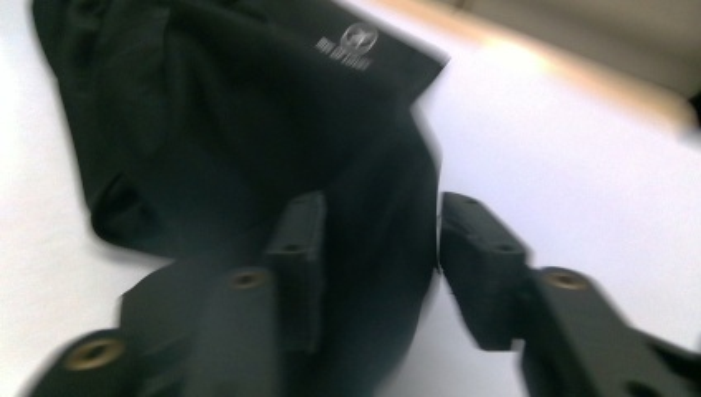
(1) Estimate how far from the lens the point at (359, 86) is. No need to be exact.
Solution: 6 inches.
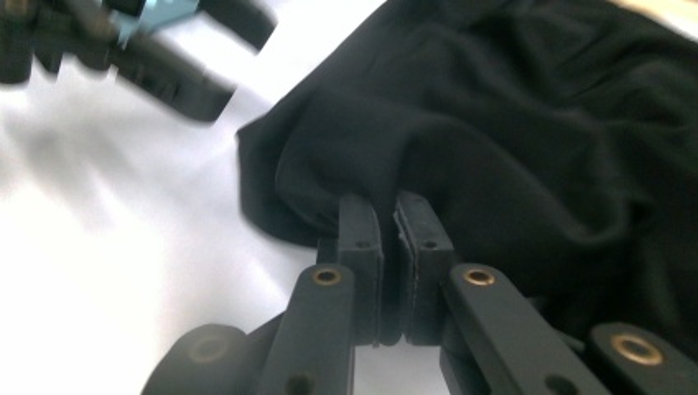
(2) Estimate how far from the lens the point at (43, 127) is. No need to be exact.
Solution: 9 inches.
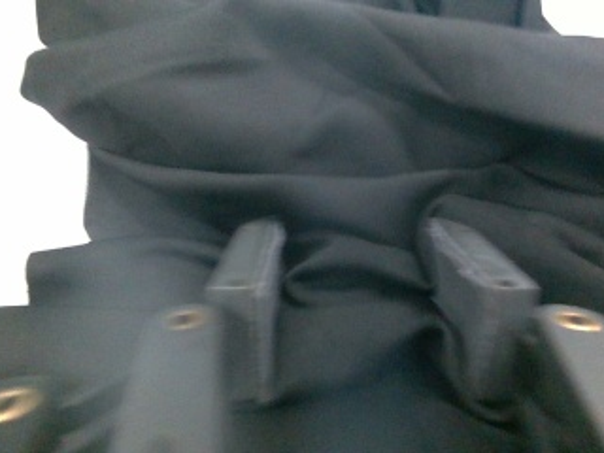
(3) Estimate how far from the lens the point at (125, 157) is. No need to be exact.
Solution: 6 inches.
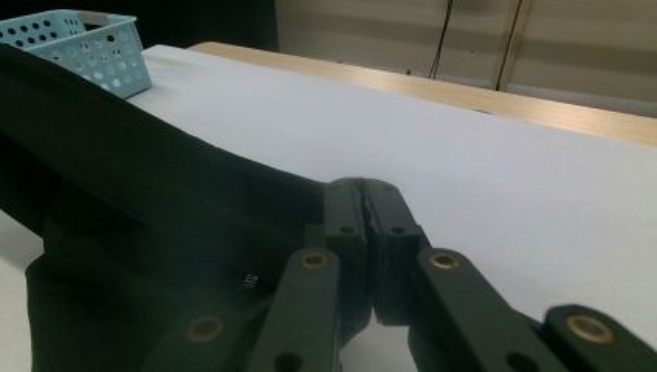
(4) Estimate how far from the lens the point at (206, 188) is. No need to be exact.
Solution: 7 inches.
